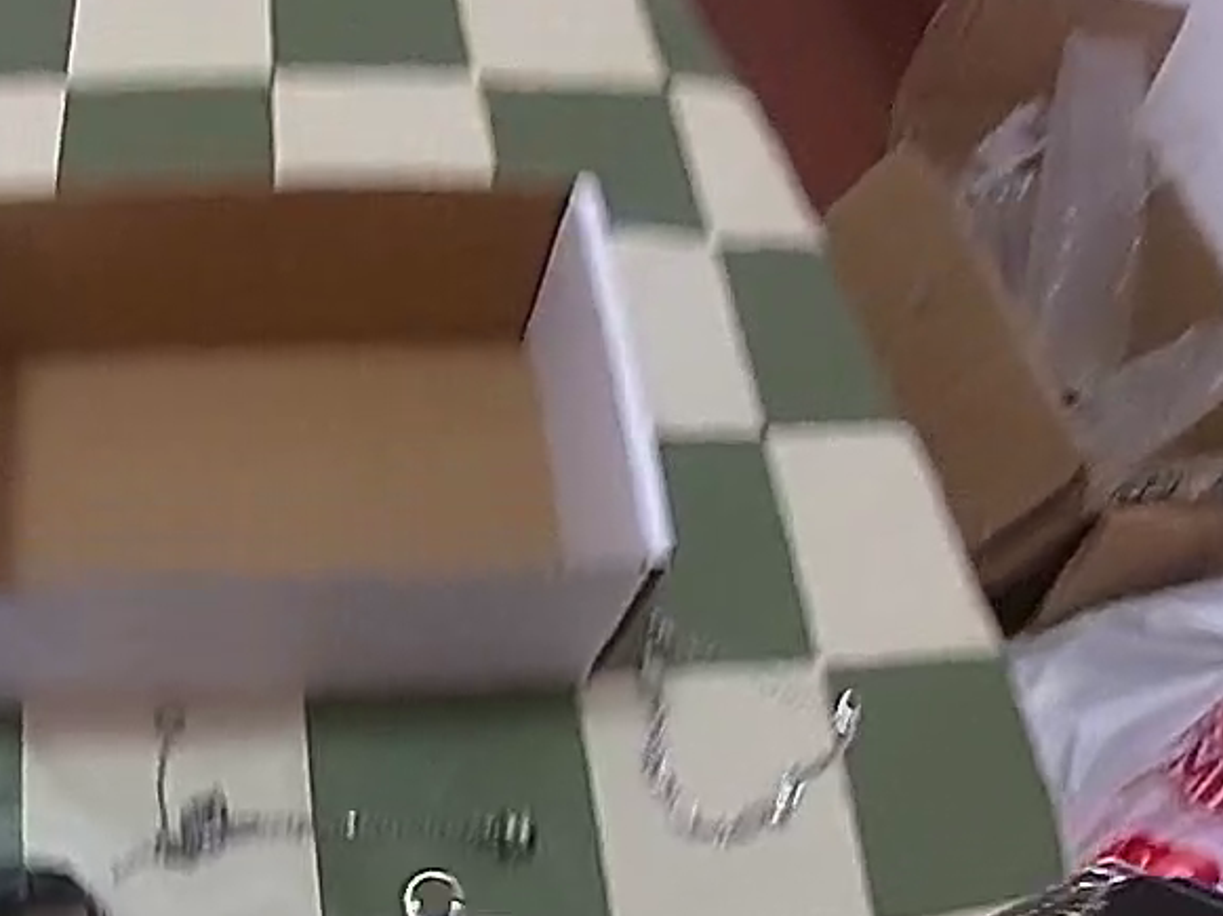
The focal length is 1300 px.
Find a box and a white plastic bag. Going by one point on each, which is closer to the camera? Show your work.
Box: at (207, 441), depth ≈ 38.1 cm
White plastic bag: at (1177, 717), depth ≈ 71.6 cm
Depths: 38.1 < 71.6
Closer: box
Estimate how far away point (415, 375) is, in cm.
39.9
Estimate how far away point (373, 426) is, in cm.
39.0
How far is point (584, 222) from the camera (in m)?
0.34
